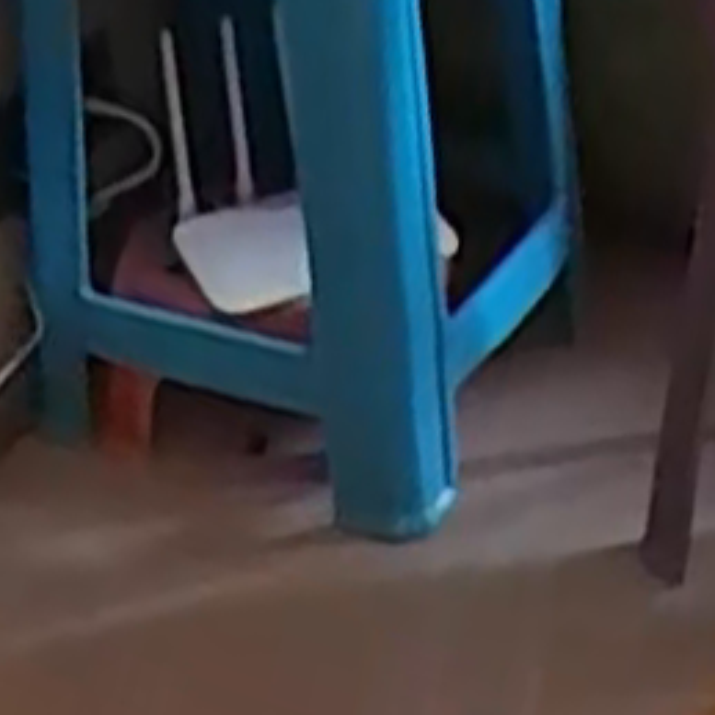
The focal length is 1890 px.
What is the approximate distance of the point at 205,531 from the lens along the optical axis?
1.355 meters

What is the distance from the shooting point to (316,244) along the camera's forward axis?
1.292 metres

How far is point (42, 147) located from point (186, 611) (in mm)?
348

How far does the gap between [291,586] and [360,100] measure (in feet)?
1.111

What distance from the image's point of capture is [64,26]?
1355 mm

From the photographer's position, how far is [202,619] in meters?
1.285

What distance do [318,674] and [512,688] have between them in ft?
0.438

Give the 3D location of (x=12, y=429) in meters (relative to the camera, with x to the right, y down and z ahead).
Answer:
(-0.258, 0.054, 1.404)

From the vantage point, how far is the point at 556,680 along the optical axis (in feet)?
4.138

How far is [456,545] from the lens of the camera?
1.382m

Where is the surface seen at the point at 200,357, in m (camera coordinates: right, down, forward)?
(-0.115, 0.000, 1.371)

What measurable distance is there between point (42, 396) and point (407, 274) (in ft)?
1.172

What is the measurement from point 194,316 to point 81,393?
145 millimetres

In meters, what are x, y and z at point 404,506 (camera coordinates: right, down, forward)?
(0.033, 0.107, 1.351)

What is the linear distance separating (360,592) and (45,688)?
236mm

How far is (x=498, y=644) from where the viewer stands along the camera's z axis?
126.6 cm

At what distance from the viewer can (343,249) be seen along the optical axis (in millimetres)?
1291

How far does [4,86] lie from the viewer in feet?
4.400
